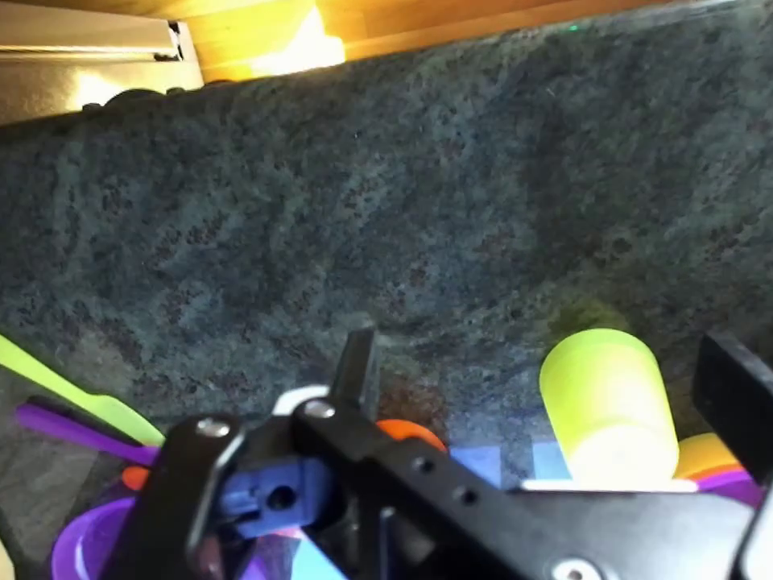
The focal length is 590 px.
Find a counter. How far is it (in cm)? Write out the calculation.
Location: (386, 218)
Edge pixels: (397, 55), (452, 441)
Apparent size = √((452 - 397)² + (441 - 55)²) = 390 px
Physical size ≈ 25.5 cm
Distance = focal length × physical size / apparent size = 590 × 25.5 / 390 = 38.6 cm
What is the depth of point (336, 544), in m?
0.11
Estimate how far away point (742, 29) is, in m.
0.30
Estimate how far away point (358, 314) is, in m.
0.39
